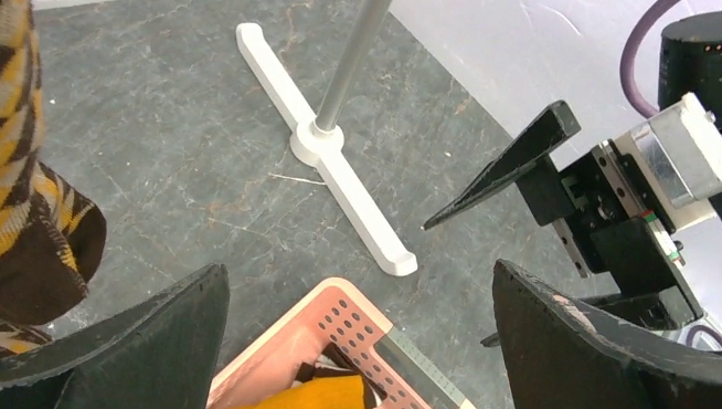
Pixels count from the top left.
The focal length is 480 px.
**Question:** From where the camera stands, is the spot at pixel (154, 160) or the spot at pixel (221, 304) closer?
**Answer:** the spot at pixel (221, 304)

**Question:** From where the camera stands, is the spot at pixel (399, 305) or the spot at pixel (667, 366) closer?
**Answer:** the spot at pixel (667, 366)

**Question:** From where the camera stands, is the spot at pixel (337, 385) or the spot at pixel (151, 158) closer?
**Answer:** the spot at pixel (337, 385)

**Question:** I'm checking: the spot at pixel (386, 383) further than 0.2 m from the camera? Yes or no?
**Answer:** yes

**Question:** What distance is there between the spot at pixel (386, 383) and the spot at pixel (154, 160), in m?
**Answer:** about 0.309 m

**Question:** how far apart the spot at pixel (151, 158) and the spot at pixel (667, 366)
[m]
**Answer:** about 0.484 m

